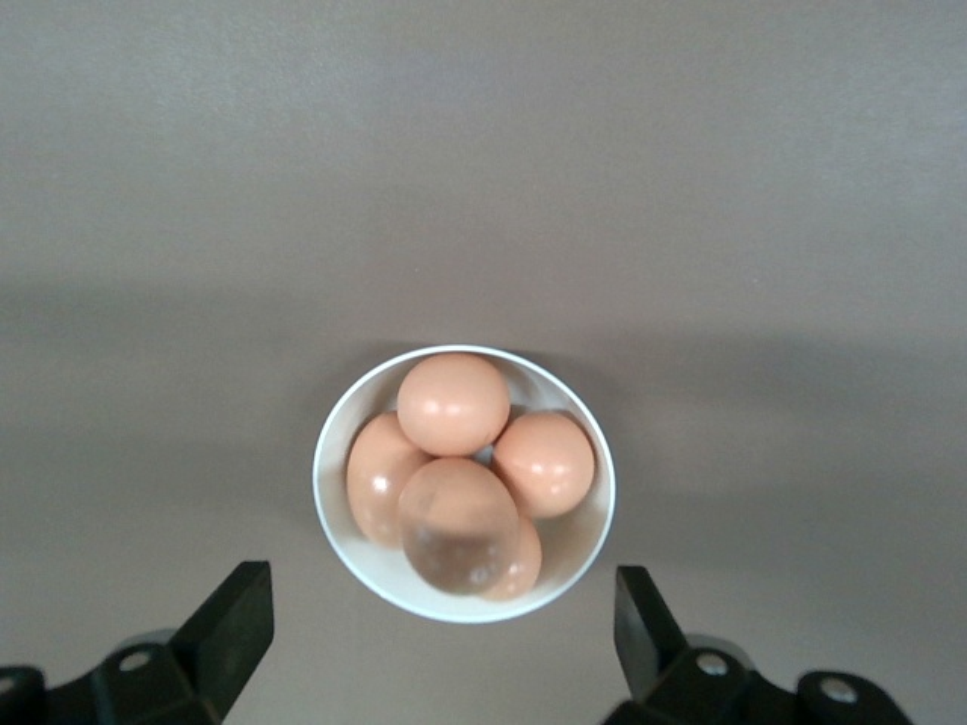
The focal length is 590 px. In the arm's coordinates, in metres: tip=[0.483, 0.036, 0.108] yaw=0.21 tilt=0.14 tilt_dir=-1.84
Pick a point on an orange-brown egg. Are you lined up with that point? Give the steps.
Orange-brown egg: at (541, 453)
Where the gripper would land: (462, 509)
Error right in the picture ≈ 0.029 m
Error up in the picture ≈ 0.010 m
Picture right, in the arm's axes = (cos(yaw), sin(yaw)) = (cos(0.21), sin(0.21)) = (0.978, 0.208)
Picture up, in the arm's axes = (-sin(yaw), cos(yaw)) = (-0.208, 0.978)
Move = error right × picture right + error up × picture up = 0.029 × (0.978, 0.208) + 0.010 × (-0.208, 0.978) = (0.026, 0.016) m
Target = tip + move = (0.483, 0.036) + (0.026, 0.016) = (0.509, 0.052) m
Length of the move = √(0.026² + 0.016²) = 0.031 m
Lined up (within 0.02 m)? 0.031 ≥ 0.02, so no
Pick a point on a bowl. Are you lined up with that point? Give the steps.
Bowl: at (571, 536)
Where the gripper would land: (462, 509)
Error right in the picture ≈ 0.042 m
Error up in the picture ≈ -0.032 m
Picture right, in the arm's axes = (cos(yaw), sin(yaw)) = (cos(0.21), sin(0.21)) = (0.978, 0.208)
Picture up, in the arm's axes = (-sin(yaw), cos(yaw)) = (-0.208, 0.978)
Move = error right × picture right + error up × picture up = 0.042 × (0.978, 0.208) + (-0.032) × (-0.208, 0.978) = (0.048, -0.023) m
Target = tip + move = (0.483, 0.036) + (0.048, -0.023) = (0.531, 0.013) m
Length of the move = √(0.048² + (-0.023)²) = 0.053 m
Lined up (within 0.02 m)? 0.053 ≥ 0.02, so no
